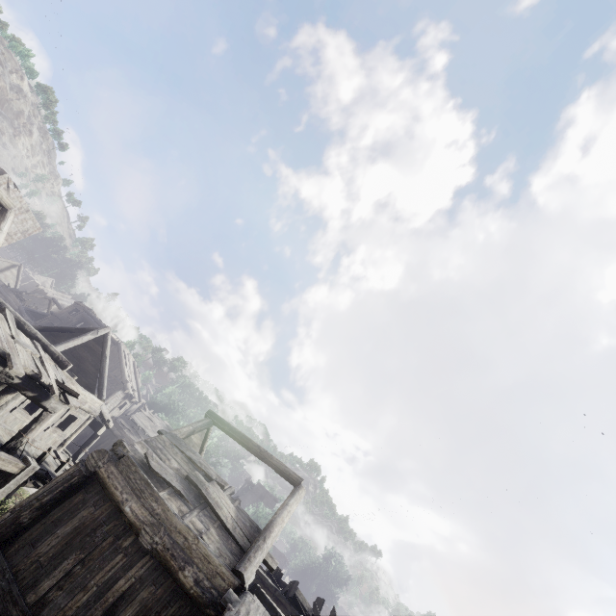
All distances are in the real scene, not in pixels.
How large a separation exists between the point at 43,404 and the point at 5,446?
1883mm

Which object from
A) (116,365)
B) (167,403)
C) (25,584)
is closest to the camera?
(25,584)

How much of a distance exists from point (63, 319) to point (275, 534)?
38.3m

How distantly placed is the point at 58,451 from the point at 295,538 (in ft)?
227

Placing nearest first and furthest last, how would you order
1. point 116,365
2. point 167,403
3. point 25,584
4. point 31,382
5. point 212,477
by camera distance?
1. point 25,584
2. point 212,477
3. point 31,382
4. point 116,365
5. point 167,403

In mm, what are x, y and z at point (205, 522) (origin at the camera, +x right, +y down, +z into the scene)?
(-2722, 5687, 8180)

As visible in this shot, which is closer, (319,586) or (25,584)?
(25,584)

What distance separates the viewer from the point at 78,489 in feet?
25.7

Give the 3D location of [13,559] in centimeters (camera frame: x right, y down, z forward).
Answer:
(-656, 561, 687)

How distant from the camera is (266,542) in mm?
8406

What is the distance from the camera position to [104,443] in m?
28.1

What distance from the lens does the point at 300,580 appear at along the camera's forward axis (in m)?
49.2

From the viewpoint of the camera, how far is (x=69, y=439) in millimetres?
16938

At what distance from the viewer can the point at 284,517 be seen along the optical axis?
32.1ft

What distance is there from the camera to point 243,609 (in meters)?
6.24

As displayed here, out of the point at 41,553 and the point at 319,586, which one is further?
the point at 319,586

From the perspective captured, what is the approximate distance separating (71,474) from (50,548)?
147cm

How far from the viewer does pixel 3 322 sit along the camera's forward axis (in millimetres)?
11312

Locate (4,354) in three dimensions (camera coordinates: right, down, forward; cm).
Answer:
(-1005, 155, 1020)

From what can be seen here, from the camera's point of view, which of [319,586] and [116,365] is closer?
[116,365]

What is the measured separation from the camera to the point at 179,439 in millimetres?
10562

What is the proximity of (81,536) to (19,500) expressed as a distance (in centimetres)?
1552

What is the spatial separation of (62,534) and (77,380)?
13.9 metres
